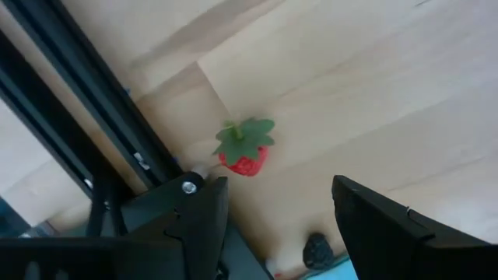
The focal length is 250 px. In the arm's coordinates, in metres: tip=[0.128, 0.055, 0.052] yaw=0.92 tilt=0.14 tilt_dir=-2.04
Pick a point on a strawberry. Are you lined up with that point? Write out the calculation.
Strawberry: at (244, 149)
Going straight down, the gripper lands at: (279, 137)
Error right in the picture: about -0.021 m
Error up in the picture: about -0.002 m
Picture right, in the arm's axes = (cos(yaw), sin(yaw)) = (cos(0.92), sin(0.92)) = (0.606, 0.796)
Picture up, in the arm's axes = (-sin(yaw), cos(yaw)) = (-0.796, 0.606)
Move = error right * picture right + error up * picture up = -0.021 * (0.606, 0.796) + (-0.002) * (-0.796, 0.606) = (-0.011, -0.018) m
Target = tip + move = (0.128, 0.055) + (-0.011, -0.018) = (0.117, 0.037) m
Length of the move = sqrt((-0.011)^2 + (-0.018)^2) = 0.021 m
Lined up (within 0.02 m)? 0.021 >= 0.02, so no
